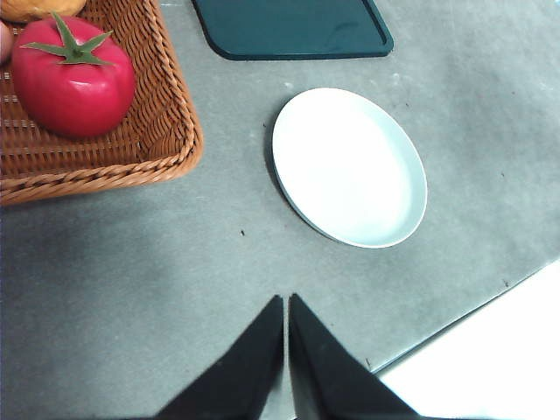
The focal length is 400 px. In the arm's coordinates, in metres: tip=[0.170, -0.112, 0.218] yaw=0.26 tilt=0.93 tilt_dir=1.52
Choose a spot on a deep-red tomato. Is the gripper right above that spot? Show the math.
Deep-red tomato: at (73, 75)
Going straight down, the gripper lands at: (184, 380)
Gap right in the picture: about -0.104 m
Gap up in the picture: about 0.167 m
Picture right, in the arm's axes = (cos(yaw), sin(yaw)) = (cos(0.26), sin(0.26)) = (0.966, 0.257)
Picture up, in the arm's axes = (-sin(yaw), cos(yaw)) = (-0.257, 0.966)
Move = gap right * picture right + gap up * picture up = -0.104 * (0.966, 0.257) + 0.167 * (-0.257, 0.966) = (-0.143, 0.135) m
Goal = tip + move = (0.170, -0.112) + (-0.143, 0.135) = (0.027, 0.023) m
Length of the move = sqrt((-0.143)^2 + 0.135^2) = 0.197 m
Lined up (within 0.02 m)? 0.197 >= 0.02, so no
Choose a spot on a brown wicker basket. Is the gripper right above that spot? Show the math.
Brown wicker basket: at (167, 130)
Going straight down, the gripper lands at: (184, 380)
Gap right in the picture: about -0.042 m
Gap up in the picture: about 0.172 m
Picture right, in the arm's axes = (cos(yaw), sin(yaw)) = (cos(0.26), sin(0.26)) = (0.966, 0.257)
Picture up, in the arm's axes = (-sin(yaw), cos(yaw)) = (-0.257, 0.966)
Move = gap right * picture right + gap up * picture up = -0.042 * (0.966, 0.257) + 0.172 * (-0.257, 0.966) = (-0.085, 0.155) m
Goal = tip + move = (0.170, -0.112) + (-0.085, 0.155) = (0.085, 0.043) m
Length of the move = sqrt((-0.085)^2 + 0.155^2) = 0.177 m
Lined up (within 0.02 m)? 0.177 >= 0.02, so no
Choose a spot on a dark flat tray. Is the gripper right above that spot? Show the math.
Dark flat tray: at (293, 28)
Going straight down, the gripper lands at: (184, 380)
Gap right in the picture: about 0.079 m
Gap up in the picture: about 0.392 m
Picture right, in the arm's axes = (cos(yaw), sin(yaw)) = (cos(0.26), sin(0.26)) = (0.966, 0.257)
Picture up, in the arm's axes = (-sin(yaw), cos(yaw)) = (-0.257, 0.966)
Move = gap right * picture right + gap up * picture up = 0.079 * (0.966, 0.257) + 0.392 * (-0.257, 0.966) = (-0.024, 0.399) m
Goal = tip + move = (0.170, -0.112) + (-0.024, 0.399) = (0.146, 0.287) m
Length of the move = sqrt((-0.024)^2 + 0.399^2) = 0.400 m
Lined up (within 0.02 m)? 0.400 >= 0.02, so no
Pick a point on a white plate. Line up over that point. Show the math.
White plate: at (350, 165)
Going straight down, the gripper lands at: (184, 380)
Gap right in the picture: about 0.151 m
Gap up in the picture: about 0.220 m
Picture right, in the arm's axes = (cos(yaw), sin(yaw)) = (cos(0.26), sin(0.26)) = (0.966, 0.257)
Picture up, in the arm's axes = (-sin(yaw), cos(yaw)) = (-0.257, 0.966)
Move = gap right * picture right + gap up * picture up = 0.151 * (0.966, 0.257) + 0.220 * (-0.257, 0.966) = (0.089, 0.251) m
Goal = tip + move = (0.170, -0.112) + (0.089, 0.251) = (0.259, 0.139) m
Length of the move = sqrt(0.089^2 + 0.251^2) = 0.266 m
Lined up before moving (within 0.02 m)? 0.266 >= 0.02, so no
